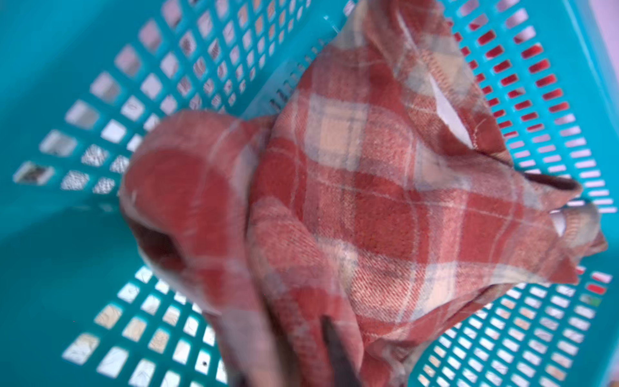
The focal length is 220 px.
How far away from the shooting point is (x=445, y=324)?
0.608 ft

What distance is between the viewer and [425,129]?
162 mm

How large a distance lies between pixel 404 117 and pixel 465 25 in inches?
2.65

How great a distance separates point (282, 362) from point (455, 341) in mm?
211

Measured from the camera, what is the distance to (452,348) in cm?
19.9

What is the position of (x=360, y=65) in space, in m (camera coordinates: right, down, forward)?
(0.041, -0.088, 0.149)

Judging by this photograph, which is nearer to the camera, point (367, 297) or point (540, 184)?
point (367, 297)

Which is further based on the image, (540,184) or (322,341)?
(540,184)

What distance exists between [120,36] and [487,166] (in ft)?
0.731

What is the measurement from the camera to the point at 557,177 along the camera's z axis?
173 mm

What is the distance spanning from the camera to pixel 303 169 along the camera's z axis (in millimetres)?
131

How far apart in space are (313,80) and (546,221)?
0.645ft

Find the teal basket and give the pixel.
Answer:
[67,234]

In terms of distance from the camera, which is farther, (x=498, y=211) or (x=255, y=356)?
(x=498, y=211)

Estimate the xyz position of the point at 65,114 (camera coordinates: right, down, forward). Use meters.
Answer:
(-0.086, -0.030, 0.079)

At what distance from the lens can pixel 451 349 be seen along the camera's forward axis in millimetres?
199

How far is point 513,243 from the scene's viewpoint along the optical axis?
15.8 cm

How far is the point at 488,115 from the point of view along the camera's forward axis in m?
0.162
